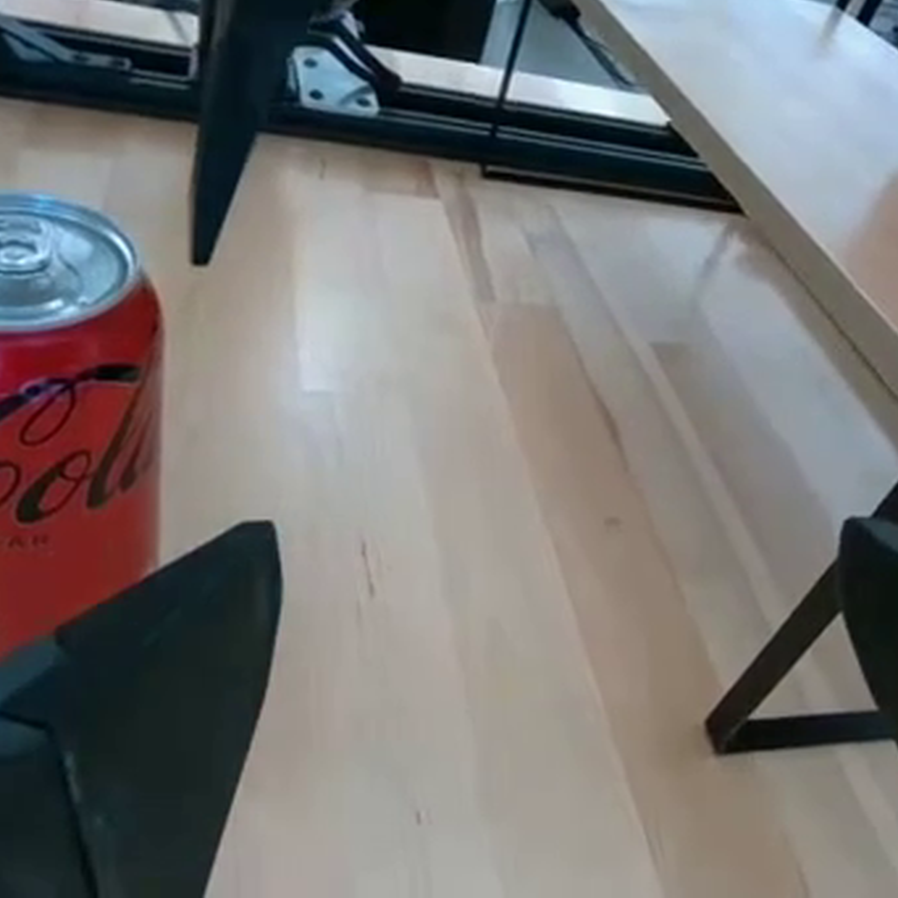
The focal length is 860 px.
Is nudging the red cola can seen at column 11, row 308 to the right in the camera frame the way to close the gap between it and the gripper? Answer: Yes.
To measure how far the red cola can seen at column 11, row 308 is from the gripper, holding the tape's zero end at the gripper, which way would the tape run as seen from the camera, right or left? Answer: Left.
